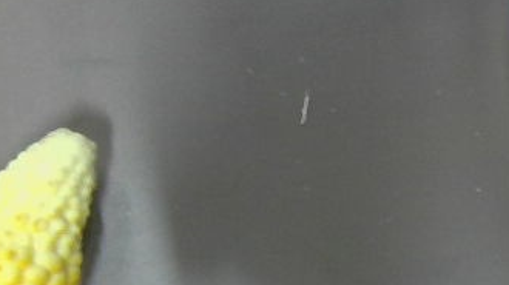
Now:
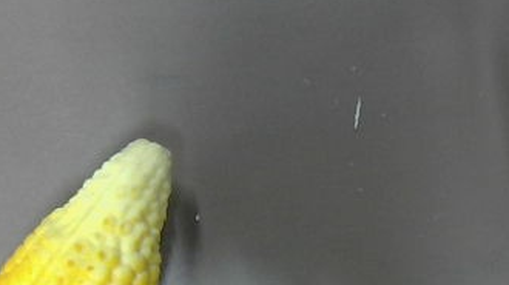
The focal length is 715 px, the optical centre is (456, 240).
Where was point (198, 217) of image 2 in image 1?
[128, 214]
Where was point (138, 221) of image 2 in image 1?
[54, 218]
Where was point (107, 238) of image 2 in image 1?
[18, 235]
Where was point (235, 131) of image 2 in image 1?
[171, 123]
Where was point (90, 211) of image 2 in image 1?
[0, 206]
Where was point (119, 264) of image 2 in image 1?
[31, 264]
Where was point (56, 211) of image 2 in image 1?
out of view
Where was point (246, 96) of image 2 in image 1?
[183, 85]
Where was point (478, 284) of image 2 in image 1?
out of view
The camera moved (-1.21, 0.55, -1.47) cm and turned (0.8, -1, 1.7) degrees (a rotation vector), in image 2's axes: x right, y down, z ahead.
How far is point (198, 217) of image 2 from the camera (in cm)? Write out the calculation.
Match in image 1: (128, 214)
Lens distortion: small
Corrected for the turn = (128, 214) rotated by (-0.8, 1, -1.7) degrees = (143, 234)
Disparity in x = 143 - 198 = -55 px
Pixels from centre = 143 - 456 = -313 px
Depth = (focal length * move right - pixels from centre * move ahead) / disparity = (715 * (-1.21) - (-313) * (-1.47)) / (-55) = (-865.15 - 460.11) / (-55) = -1325.26 / (-55) = 24.1 cm
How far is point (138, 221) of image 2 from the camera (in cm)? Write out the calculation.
Match in image 1: (54, 218)
Lens distortion: small
Corrected for the turn = (54, 218) rotated by (-0.8, 1, -1.7) degrees = (70, 240)
Disparity in x = 70 - 138 = -68 px
Pixels from centre = 70 - 456 = -386 px
Depth = (focal length * move right - pixels from centre * move ahead) / disparity = (715 * (-1.21) - (-386) * (-1.47)) / (-68) = (-865.15 - 567.42) / (-68) = -1432.57 / (-68) = 21.1 cm
